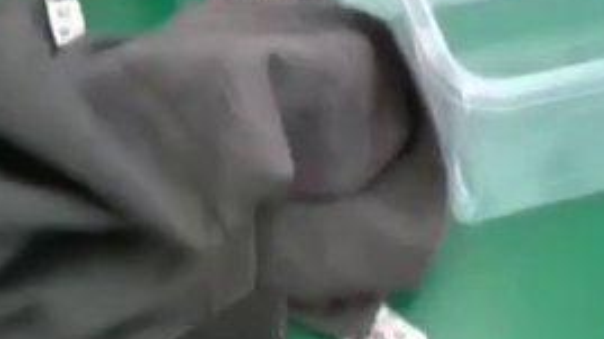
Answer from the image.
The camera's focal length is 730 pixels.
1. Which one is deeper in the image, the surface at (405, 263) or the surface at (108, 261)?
The surface at (405, 263)
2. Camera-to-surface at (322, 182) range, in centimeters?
40.9 cm
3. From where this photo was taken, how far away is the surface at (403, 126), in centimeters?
43.0 cm
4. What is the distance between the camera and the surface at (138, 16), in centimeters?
57.8 cm
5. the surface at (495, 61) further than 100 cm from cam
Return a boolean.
False
